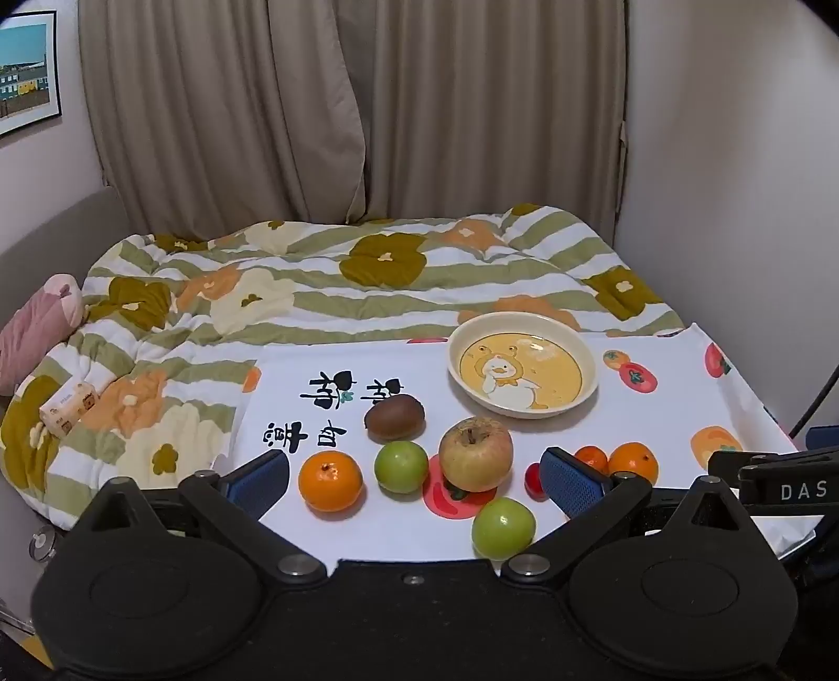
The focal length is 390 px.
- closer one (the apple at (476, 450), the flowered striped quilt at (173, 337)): apple
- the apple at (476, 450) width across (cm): 6.8
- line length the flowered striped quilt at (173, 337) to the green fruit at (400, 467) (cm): 85.4
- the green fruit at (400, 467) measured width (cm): 5.0
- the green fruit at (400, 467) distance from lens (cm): 35.1
